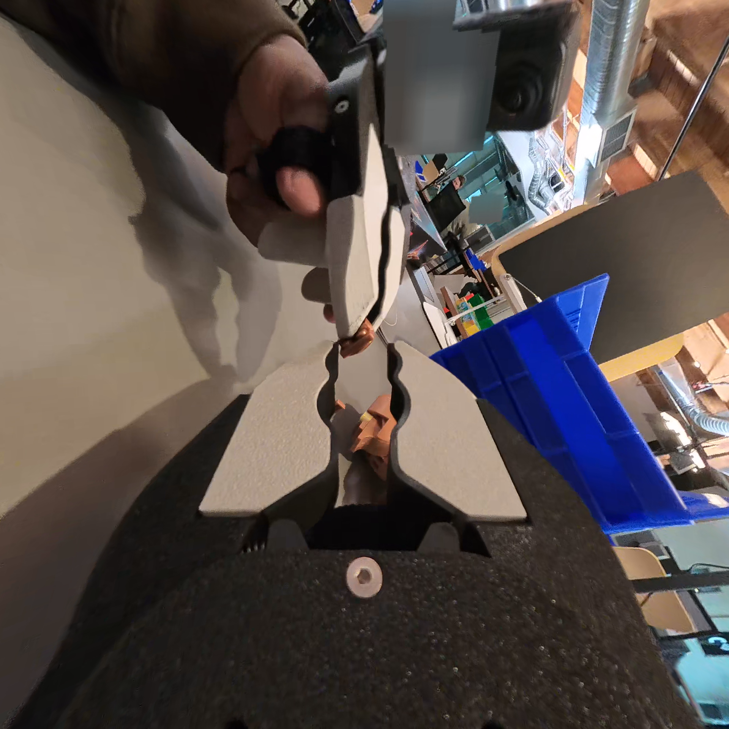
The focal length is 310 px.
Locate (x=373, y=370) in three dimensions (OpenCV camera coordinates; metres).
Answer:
(0.010, 0.006, 0.319)

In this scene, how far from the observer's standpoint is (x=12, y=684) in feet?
0.251

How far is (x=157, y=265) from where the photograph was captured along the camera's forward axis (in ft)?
0.532

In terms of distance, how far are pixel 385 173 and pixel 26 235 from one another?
162mm

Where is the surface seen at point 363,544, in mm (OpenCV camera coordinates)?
(0, 103, 176)

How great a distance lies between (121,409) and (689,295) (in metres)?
0.849

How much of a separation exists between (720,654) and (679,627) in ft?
17.465

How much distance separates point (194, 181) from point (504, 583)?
0.273 meters

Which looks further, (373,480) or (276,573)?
(373,480)

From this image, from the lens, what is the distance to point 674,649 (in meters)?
1.955

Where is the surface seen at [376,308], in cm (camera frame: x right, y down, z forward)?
(0.6, -2.7, 14.7)

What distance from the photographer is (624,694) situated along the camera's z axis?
0.040 m

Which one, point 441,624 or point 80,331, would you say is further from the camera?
point 80,331

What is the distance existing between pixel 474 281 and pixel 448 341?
474.9cm

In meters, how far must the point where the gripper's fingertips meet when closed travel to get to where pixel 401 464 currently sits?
0.079

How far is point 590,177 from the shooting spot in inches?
170.59

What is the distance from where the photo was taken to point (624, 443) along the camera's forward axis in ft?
0.803

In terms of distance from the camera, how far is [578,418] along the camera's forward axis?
10.54 inches

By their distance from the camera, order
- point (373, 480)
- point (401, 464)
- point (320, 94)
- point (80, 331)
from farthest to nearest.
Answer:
point (373, 480)
point (320, 94)
point (80, 331)
point (401, 464)

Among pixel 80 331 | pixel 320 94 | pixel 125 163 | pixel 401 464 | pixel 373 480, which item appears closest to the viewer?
pixel 401 464

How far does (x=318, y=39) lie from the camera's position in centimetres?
188.5

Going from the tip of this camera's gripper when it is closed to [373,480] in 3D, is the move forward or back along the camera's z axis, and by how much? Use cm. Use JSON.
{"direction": "forward", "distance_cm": 9.1}

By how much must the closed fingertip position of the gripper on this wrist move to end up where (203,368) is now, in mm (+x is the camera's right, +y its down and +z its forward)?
(-83, 10, 14)

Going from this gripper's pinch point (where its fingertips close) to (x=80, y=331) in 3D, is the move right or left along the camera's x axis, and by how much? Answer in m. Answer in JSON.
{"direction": "left", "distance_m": 0.111}

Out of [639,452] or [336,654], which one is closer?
[336,654]

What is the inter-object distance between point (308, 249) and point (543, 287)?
2.055 ft

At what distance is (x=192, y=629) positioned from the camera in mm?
44
